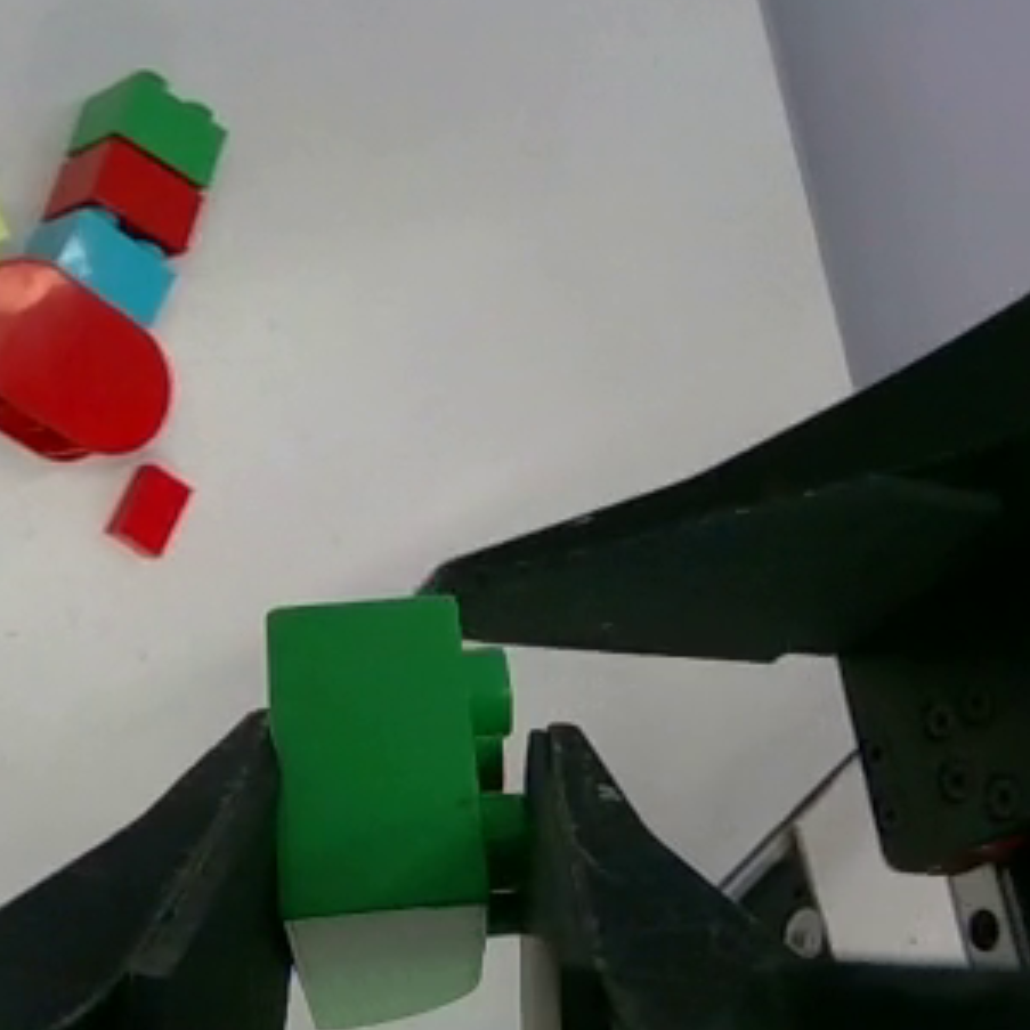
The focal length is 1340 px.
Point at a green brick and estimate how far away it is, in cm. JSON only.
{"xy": [138, 111], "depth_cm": 36.6}
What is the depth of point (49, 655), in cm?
38.4
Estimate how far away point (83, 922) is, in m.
0.089
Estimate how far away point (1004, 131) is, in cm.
60.8
